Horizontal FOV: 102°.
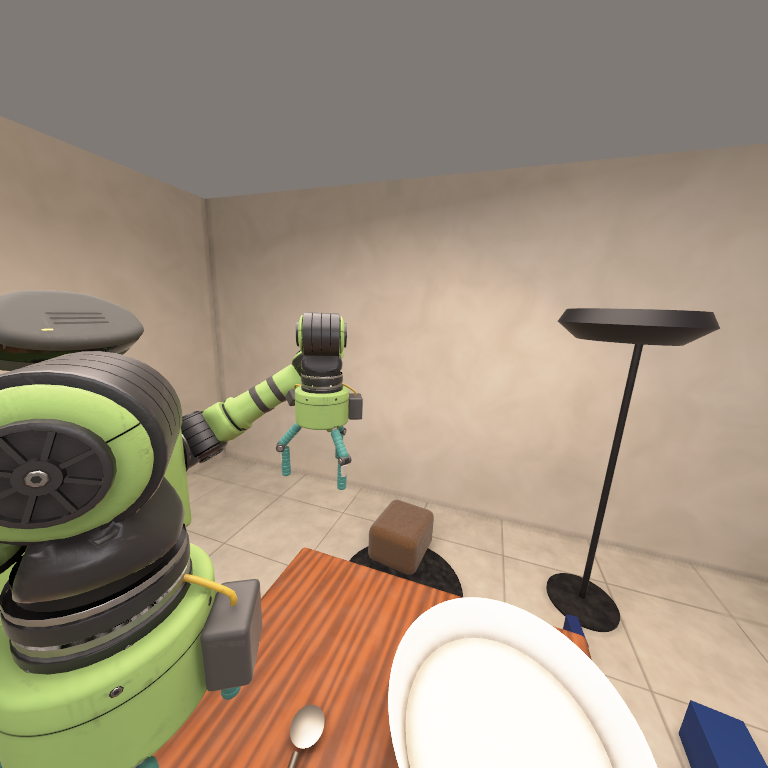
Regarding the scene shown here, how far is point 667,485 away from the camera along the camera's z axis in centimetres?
204.6

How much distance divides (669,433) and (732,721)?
1.37 metres

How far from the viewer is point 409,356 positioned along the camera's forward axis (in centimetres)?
244.7

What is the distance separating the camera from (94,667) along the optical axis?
4.71 inches

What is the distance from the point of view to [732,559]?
201.0 cm

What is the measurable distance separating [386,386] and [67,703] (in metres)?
2.46

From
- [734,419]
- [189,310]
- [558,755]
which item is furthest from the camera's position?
[189,310]

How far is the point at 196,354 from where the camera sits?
9.410ft

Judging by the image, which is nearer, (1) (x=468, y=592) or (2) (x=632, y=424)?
(1) (x=468, y=592)

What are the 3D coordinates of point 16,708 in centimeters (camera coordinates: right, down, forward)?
(-12.9, 11.4, 10.9)

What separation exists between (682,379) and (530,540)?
1441 millimetres

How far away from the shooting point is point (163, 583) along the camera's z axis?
136mm

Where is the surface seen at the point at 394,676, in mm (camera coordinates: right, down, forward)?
(21, 575, 608)

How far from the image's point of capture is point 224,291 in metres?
2.91

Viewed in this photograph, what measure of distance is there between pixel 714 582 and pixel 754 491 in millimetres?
623

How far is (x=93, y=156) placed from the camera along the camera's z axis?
200.5cm

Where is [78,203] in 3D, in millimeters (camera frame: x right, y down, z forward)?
(-1936, -1144, 1960)

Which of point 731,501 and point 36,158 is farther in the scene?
point 731,501

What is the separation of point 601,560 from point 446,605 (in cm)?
198.5

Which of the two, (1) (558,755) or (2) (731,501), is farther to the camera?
(2) (731,501)

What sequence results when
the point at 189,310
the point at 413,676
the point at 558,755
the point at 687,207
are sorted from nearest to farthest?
the point at 558,755
the point at 413,676
the point at 687,207
the point at 189,310

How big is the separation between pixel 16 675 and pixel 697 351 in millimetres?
2680

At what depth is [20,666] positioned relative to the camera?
11.8cm
